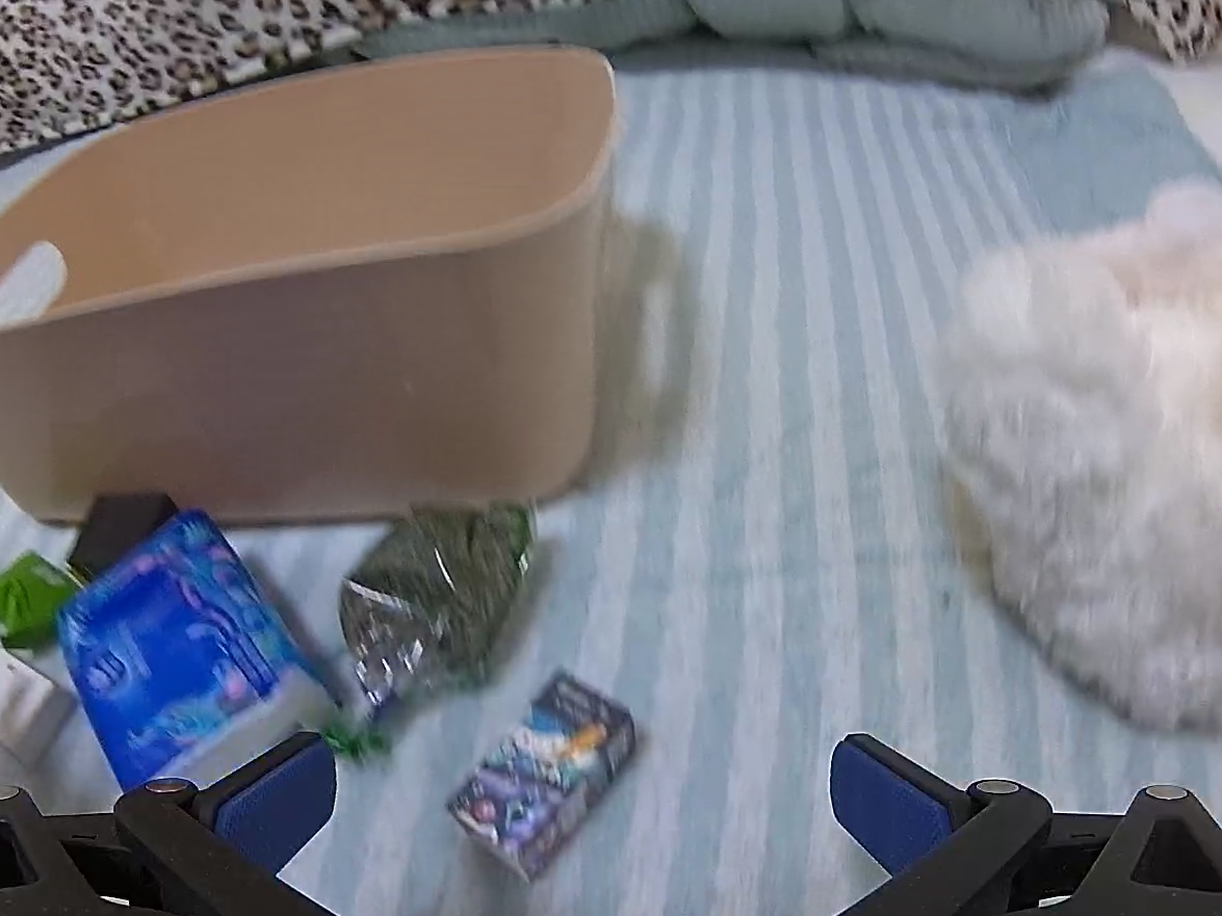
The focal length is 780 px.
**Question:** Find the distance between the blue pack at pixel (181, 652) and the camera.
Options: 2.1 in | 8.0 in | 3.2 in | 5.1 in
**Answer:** 8.0 in

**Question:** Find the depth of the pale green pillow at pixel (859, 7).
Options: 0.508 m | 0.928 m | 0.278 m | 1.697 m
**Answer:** 0.508 m

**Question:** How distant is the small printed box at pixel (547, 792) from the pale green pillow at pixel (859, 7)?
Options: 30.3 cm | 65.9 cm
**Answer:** 65.9 cm

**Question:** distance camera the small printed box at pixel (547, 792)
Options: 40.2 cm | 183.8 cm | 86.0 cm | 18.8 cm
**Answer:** 18.8 cm

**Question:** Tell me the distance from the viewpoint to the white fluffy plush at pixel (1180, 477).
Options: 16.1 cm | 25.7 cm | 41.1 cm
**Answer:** 16.1 cm

